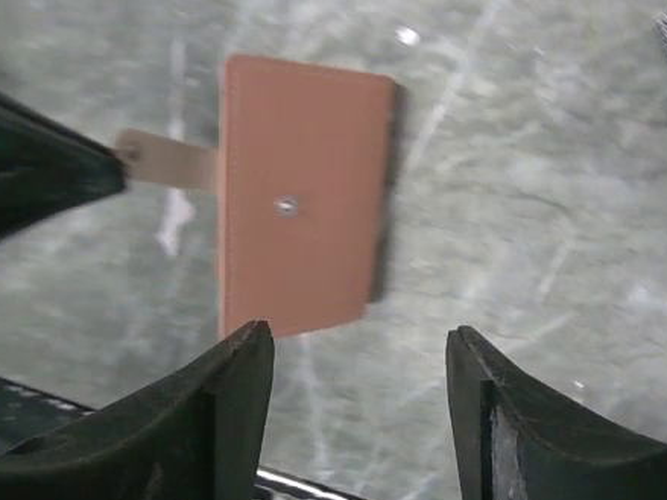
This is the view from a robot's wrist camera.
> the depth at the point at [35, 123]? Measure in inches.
9.1 inches or so.
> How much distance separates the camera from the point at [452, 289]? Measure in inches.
The camera is 10.4 inches from the point at [452, 289].
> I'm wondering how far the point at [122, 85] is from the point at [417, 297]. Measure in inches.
The distance is about 7.4 inches.
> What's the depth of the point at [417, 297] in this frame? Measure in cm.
About 27.0 centimeters from the camera.
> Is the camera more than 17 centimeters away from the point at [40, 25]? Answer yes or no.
yes
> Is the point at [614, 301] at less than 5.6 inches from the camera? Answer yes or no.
no
